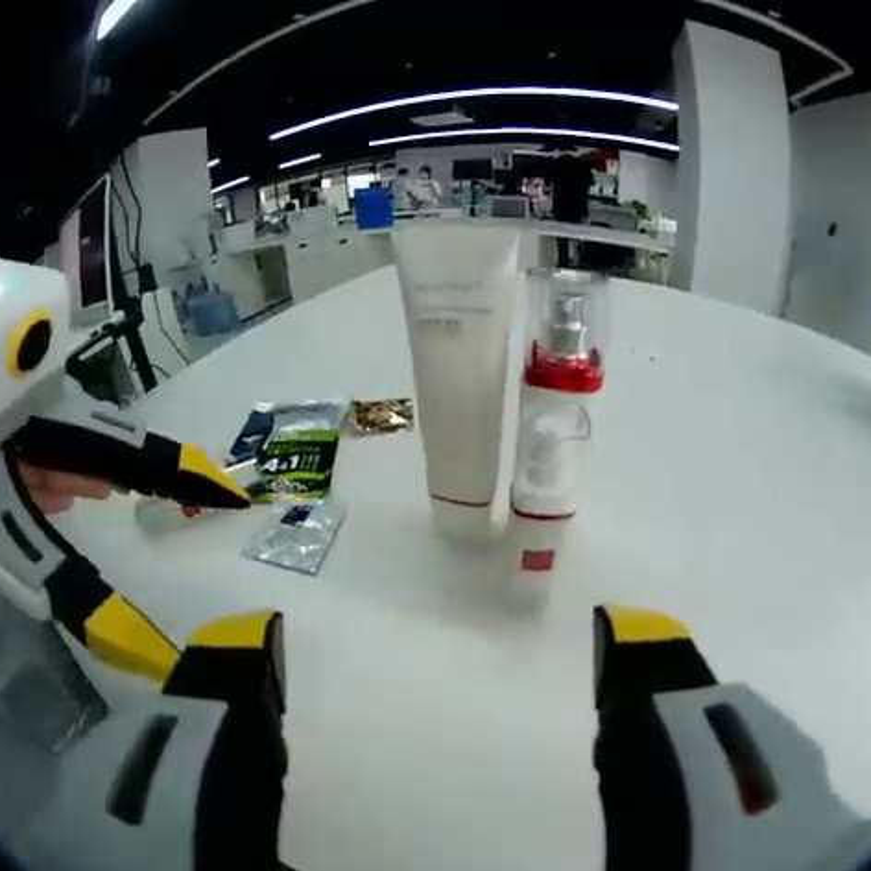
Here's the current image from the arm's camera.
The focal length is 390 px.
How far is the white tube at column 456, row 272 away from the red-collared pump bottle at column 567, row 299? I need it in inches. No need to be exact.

2

